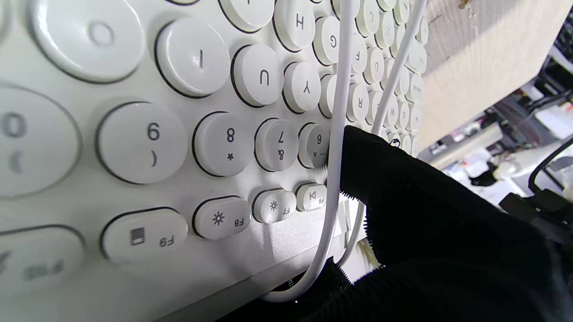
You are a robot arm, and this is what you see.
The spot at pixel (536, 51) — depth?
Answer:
Roughly 382 millimeters
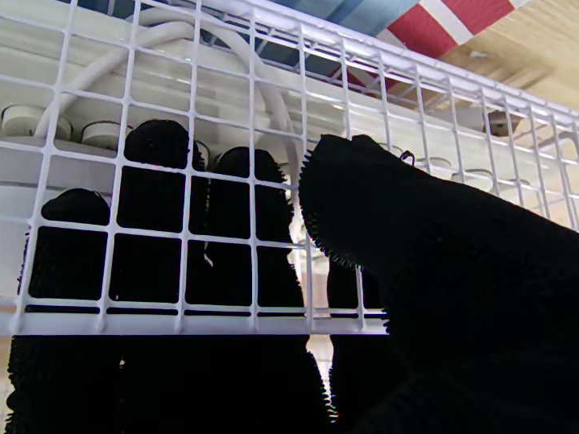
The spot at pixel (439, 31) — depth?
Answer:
Roughly 141 millimeters
